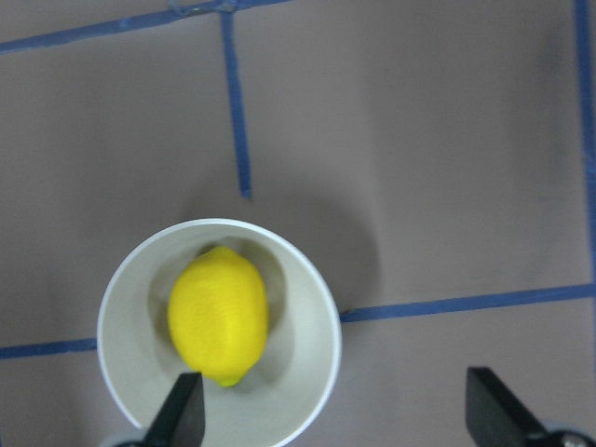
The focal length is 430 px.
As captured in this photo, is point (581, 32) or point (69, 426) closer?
point (581, 32)

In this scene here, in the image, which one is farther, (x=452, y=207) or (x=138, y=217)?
(x=138, y=217)

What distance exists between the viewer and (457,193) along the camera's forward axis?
30.8 cm

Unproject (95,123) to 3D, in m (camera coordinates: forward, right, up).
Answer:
(0.329, -0.155, 0.076)

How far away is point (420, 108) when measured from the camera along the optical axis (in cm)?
30.6

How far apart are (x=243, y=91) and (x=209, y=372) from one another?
198mm

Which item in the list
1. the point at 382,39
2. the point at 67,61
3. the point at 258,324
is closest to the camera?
the point at 258,324

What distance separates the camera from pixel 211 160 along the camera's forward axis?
1.059ft

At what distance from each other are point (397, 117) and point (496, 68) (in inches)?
2.95

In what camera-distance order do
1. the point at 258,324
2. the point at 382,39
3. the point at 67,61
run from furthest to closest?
the point at 67,61, the point at 382,39, the point at 258,324

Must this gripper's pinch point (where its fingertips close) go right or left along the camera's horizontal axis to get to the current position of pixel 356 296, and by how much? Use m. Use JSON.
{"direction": "right", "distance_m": 0.030}

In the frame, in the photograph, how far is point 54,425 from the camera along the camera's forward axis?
354mm

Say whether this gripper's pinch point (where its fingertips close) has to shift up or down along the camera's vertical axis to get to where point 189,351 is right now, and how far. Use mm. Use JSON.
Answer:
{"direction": "down", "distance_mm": 26}

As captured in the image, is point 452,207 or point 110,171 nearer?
point 452,207

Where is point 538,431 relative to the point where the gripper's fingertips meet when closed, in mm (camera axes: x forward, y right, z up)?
(-50, 49, 4)

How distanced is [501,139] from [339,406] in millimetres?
229

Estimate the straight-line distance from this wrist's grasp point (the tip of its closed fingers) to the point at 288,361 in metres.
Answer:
0.170

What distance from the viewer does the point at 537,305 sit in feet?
1.016

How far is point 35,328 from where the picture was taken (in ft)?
1.141

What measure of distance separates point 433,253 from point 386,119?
0.102 metres

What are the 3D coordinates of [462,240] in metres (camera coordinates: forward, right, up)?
(0.311, 0.117, -0.012)

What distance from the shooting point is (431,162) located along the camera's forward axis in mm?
308

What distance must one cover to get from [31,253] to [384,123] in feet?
0.956

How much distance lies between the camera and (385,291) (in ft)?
1.047

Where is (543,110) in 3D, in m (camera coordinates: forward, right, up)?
(0.299, 0.168, 0.078)

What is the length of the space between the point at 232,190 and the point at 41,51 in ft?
0.592

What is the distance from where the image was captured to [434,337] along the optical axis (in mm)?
319
